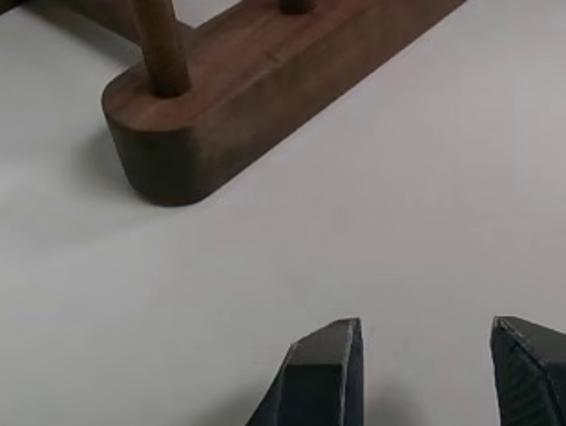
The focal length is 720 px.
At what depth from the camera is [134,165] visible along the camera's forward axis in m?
0.154

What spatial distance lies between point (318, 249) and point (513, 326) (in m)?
0.064

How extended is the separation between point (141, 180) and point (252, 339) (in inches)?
1.74

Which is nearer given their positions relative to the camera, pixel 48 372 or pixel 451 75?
pixel 48 372

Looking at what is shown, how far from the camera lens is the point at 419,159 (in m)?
0.166

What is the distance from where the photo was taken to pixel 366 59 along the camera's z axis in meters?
0.182

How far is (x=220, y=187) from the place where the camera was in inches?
6.35

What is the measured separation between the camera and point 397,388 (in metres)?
0.119

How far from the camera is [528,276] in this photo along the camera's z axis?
0.136 meters

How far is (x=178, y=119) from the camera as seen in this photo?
0.479 ft

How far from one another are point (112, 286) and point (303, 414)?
0.082 meters

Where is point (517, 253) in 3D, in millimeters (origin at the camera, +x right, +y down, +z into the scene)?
(47, 8, 141)

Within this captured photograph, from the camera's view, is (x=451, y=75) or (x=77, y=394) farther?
(x=451, y=75)

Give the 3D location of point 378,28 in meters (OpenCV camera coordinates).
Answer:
(0.024, -0.045, 0.179)

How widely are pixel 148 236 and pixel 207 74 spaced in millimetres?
36

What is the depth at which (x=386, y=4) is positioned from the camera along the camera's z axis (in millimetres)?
177

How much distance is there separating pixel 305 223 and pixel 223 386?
4.3 cm

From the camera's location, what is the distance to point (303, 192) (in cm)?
16.1

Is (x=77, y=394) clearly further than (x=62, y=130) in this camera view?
No

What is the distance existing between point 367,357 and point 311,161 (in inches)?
2.27

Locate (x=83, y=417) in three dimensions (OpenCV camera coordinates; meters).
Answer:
(-0.034, 0.035, 0.125)
